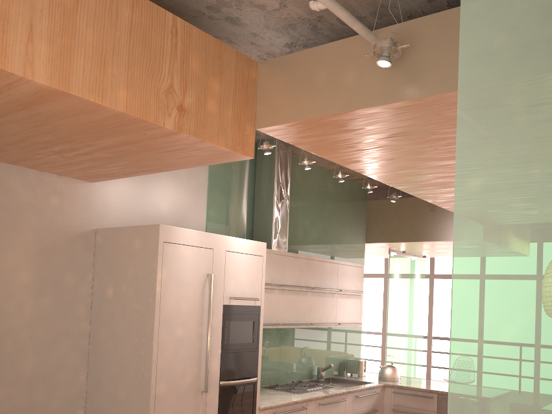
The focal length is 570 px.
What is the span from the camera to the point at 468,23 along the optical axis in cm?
163

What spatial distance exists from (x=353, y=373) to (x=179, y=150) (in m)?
4.61

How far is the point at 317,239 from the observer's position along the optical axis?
22.2 ft

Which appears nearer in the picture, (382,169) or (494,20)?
(494,20)

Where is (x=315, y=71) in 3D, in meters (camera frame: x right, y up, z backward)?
(0.22, 0.74, -3.25)

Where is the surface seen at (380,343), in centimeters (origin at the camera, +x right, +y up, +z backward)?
(224, -292, -1204)

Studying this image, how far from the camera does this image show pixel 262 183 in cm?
579

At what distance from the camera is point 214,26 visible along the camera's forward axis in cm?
356

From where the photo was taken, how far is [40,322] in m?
3.92

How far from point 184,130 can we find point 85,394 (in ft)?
7.64

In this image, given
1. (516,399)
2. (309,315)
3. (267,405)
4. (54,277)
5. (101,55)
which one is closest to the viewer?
(516,399)

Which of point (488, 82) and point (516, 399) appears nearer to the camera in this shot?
point (516, 399)

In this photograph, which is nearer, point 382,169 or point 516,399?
point 516,399

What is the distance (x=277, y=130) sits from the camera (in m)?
3.45

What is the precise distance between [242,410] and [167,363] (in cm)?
95

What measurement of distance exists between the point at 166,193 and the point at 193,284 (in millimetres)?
1117

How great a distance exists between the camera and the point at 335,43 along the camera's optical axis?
3.20 metres

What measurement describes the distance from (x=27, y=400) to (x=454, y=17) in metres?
3.50

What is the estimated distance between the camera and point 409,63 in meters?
2.91

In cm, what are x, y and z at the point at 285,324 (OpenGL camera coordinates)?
(9, -113, -544)

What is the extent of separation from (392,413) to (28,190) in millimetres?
4548

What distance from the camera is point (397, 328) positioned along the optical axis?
8453mm

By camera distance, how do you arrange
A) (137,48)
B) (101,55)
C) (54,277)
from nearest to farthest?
(101,55) < (137,48) < (54,277)
